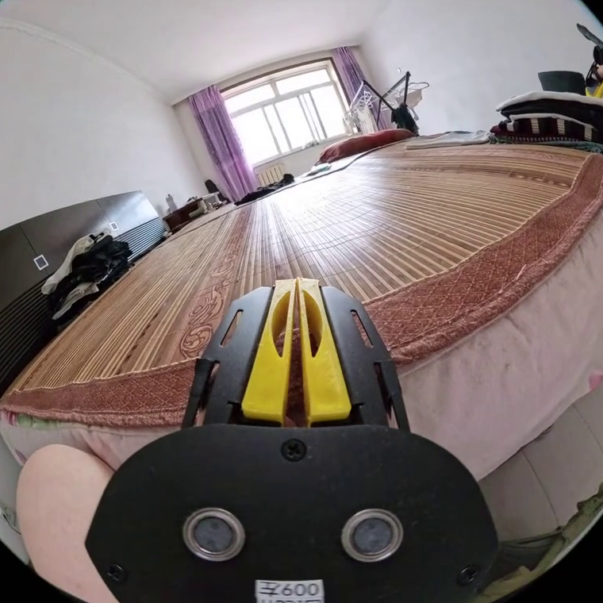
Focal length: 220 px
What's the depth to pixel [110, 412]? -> 0.16 meters
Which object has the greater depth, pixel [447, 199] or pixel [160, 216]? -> Pixel [160, 216]
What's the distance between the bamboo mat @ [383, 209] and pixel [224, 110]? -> 4.55 meters
